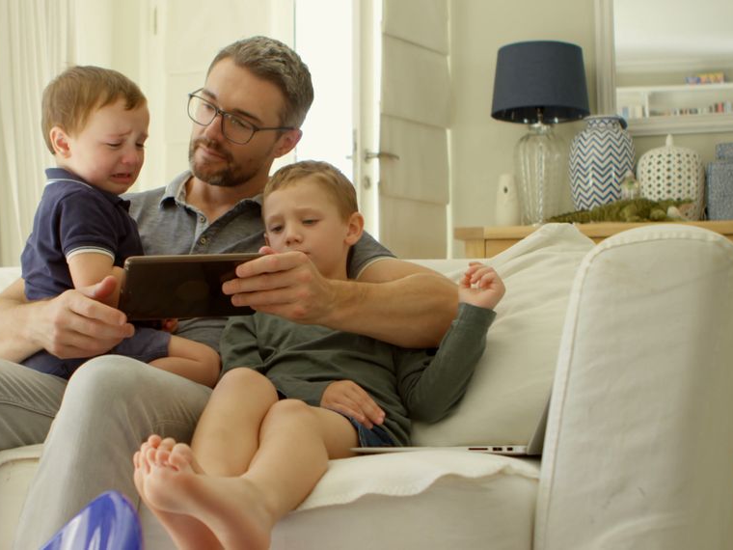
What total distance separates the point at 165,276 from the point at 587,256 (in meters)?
0.60

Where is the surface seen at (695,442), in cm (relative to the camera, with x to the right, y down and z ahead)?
(39, 20, 119)

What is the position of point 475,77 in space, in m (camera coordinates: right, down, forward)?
(0.46, -0.83, 4.19)

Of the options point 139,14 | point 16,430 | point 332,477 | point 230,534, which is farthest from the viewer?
point 139,14

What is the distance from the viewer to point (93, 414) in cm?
124

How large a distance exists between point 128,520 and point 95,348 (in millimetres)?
1053

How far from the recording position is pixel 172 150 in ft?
15.0

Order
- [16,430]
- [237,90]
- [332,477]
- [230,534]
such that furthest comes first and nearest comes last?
[237,90]
[16,430]
[332,477]
[230,534]

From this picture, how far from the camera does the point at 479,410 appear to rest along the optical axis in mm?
1578

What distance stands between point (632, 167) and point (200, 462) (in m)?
2.93

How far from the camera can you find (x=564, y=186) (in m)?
4.01

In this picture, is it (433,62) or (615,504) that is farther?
(433,62)

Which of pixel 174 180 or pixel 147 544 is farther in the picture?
pixel 174 180

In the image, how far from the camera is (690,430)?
119 cm

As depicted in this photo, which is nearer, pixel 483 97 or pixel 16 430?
pixel 16 430

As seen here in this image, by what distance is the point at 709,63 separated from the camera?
390 cm

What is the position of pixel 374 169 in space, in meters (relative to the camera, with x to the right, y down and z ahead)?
(0.03, -0.43, 4.02)

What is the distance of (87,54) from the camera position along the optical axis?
14.8 feet

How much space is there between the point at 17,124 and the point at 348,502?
3.20 meters

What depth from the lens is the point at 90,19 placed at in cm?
455

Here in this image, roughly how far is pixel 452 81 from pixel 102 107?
2719mm

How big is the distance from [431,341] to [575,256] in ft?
1.35

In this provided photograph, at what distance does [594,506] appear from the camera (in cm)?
121
